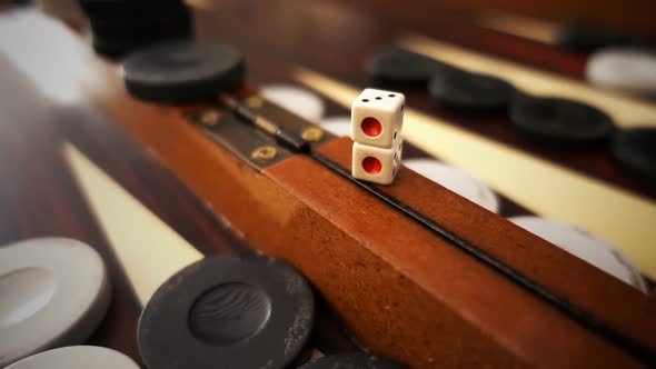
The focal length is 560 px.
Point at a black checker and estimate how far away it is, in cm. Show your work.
Location: (184, 72)
Edges: (123, 76), (245, 68)
Size in pixels = √((245 - 123)² + (76 - 68)²) = 122 px
Real size ≈ 3.2 cm
Distance = focal length × real size / size in pixels = 560 × 3.2 / 122 = 14.7 cm
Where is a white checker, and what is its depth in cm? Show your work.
Location: (584, 248)
Edges: (508, 218), (646, 287)
Size in pixels = √((646 - 508)² + (287 - 218)²) = 154 px
Real size ≈ 3.2 cm
Distance = focal length × real size / size in pixels = 560 × 3.2 / 154 = 11.6 cm
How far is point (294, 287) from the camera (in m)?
0.107
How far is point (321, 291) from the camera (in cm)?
10.8
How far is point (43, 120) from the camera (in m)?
0.181
